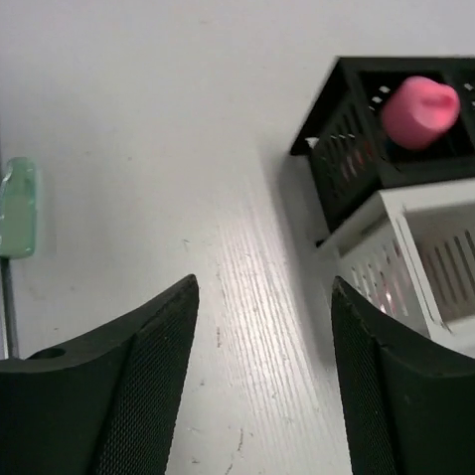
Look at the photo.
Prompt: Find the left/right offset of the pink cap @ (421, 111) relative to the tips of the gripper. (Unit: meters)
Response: right by 0.099 meters

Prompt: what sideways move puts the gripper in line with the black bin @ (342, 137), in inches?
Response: right by 2.2 inches

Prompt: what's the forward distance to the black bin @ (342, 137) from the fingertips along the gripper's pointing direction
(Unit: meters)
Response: approximately 0.178 meters

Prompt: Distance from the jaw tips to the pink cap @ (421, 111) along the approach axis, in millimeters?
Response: approximately 147 millimeters

